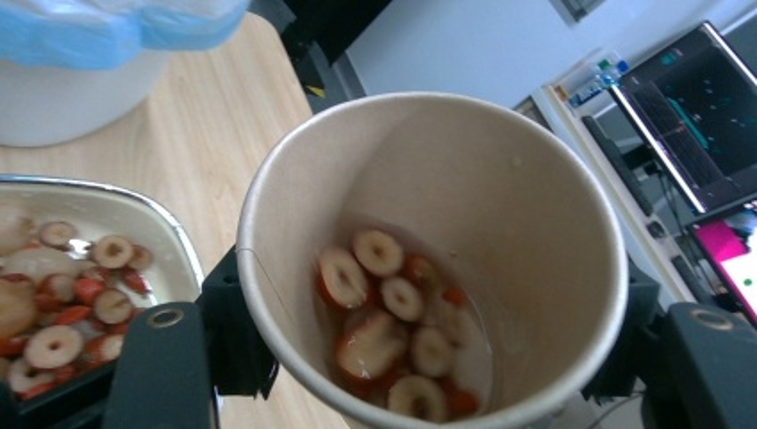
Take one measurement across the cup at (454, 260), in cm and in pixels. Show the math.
Actual size ~ 7.0 cm
Opposite edges: (238, 260), (625, 260)
Apparent size = 625 - 238 = 387 px
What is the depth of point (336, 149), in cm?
9.7
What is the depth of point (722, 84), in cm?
136.0
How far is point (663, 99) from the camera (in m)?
1.467
